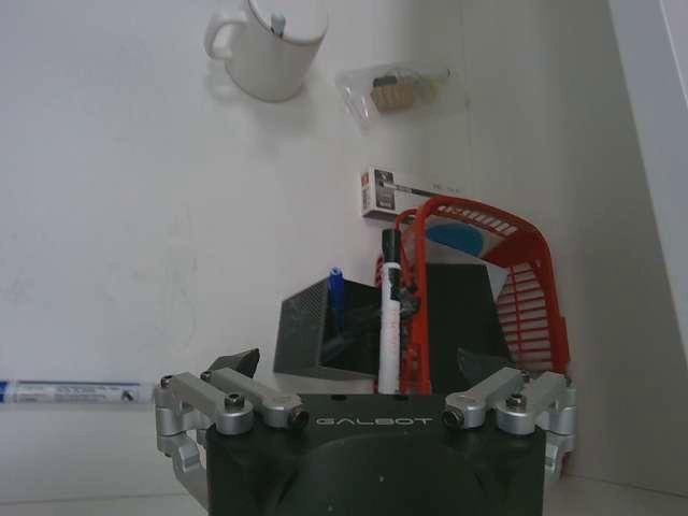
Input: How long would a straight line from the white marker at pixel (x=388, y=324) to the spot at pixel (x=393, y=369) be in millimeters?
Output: Around 34 mm.
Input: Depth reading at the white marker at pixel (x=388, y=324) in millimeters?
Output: Around 329 mm.
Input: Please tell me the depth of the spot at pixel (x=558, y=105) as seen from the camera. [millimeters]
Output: Around 484 mm.
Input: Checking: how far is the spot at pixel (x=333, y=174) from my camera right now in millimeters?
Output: Around 497 mm.
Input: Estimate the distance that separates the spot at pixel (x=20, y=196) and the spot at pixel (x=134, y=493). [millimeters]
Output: Around 258 mm.
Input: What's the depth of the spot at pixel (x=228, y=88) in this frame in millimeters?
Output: Around 463 mm.
